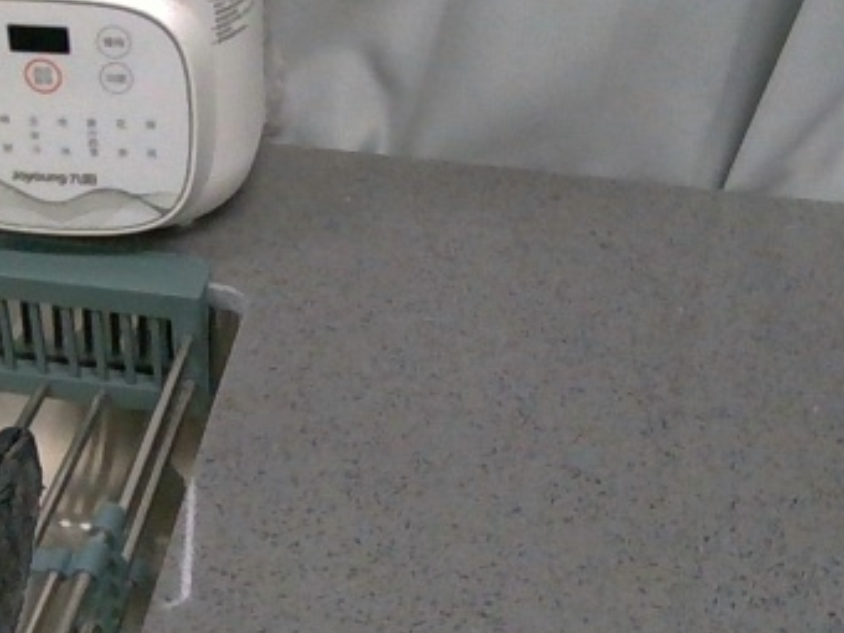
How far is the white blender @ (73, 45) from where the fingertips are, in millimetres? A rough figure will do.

Approximately 430 mm

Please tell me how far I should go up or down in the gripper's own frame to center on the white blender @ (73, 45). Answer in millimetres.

75 mm down

